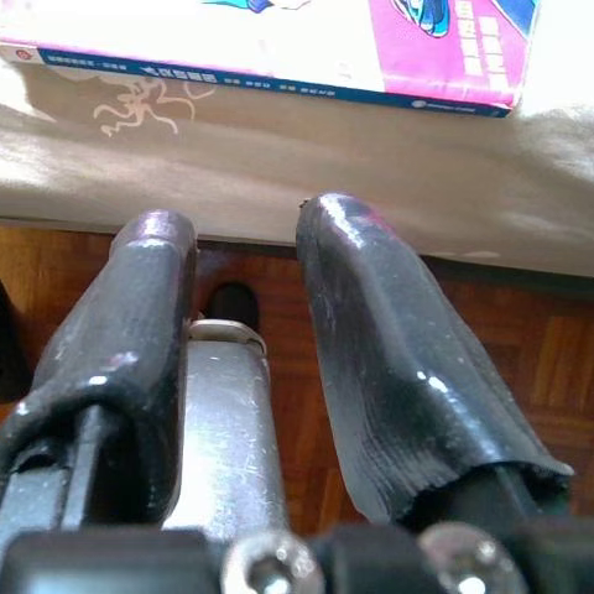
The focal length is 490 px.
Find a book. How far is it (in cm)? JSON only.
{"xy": [262, 42], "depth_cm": 21.1}
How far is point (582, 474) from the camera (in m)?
0.77
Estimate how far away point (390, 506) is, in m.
0.07
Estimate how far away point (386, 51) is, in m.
0.21
